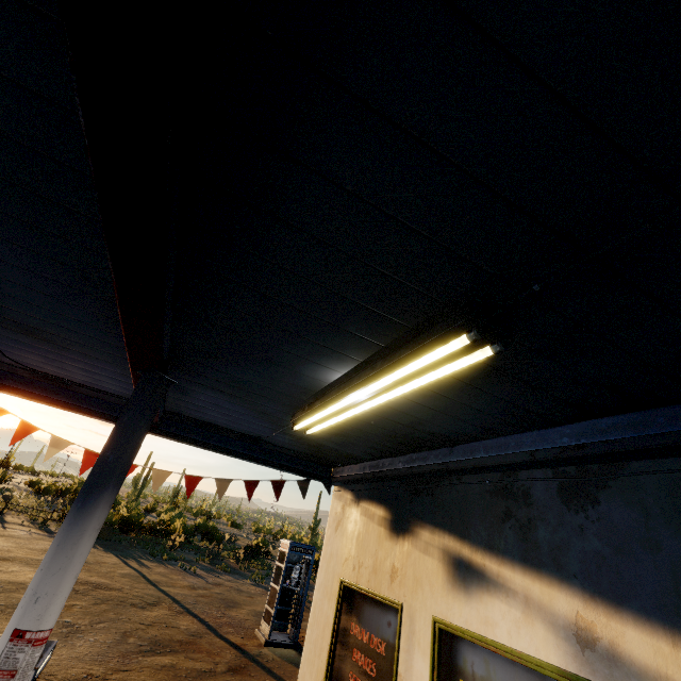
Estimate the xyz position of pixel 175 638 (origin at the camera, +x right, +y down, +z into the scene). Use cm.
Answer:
(-441, 795, 907)

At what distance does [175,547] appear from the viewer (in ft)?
75.8

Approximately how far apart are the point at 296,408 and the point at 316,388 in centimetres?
79

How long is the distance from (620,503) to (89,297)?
14.7 feet

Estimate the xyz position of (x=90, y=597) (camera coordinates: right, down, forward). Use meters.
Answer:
(-7.73, 7.97, 10.55)

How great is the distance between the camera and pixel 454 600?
11.8 ft

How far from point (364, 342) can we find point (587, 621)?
2.68m

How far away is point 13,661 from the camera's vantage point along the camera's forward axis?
228 cm

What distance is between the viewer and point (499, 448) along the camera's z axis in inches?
141

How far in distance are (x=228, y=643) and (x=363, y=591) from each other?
7.58 m

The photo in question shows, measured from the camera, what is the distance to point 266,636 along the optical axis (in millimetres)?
10305

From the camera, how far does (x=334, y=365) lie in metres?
2.93

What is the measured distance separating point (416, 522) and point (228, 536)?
41.2m

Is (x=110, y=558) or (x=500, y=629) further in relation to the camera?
(x=110, y=558)

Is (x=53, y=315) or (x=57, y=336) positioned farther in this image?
(x=57, y=336)

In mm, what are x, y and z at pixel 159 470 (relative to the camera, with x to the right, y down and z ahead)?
(-2995, 2152, 5621)

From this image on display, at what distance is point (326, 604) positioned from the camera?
226 inches

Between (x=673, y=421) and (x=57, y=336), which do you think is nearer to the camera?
(x=673, y=421)

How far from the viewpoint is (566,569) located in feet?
9.17

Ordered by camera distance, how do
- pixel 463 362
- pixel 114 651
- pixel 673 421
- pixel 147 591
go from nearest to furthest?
pixel 463 362
pixel 673 421
pixel 114 651
pixel 147 591

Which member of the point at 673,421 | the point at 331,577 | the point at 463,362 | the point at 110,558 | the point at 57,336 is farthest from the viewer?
the point at 110,558

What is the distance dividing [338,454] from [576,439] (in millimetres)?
3785

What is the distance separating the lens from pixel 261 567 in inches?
969
